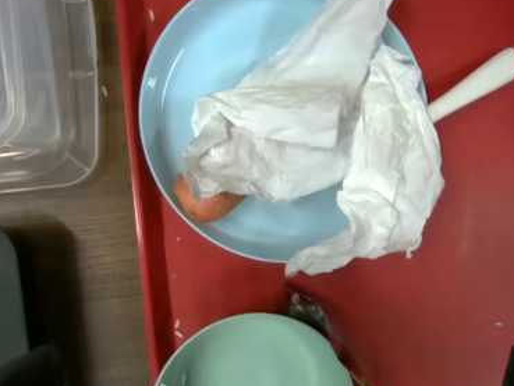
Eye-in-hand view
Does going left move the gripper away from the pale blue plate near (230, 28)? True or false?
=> false
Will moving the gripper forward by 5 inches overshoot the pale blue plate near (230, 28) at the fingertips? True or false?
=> false
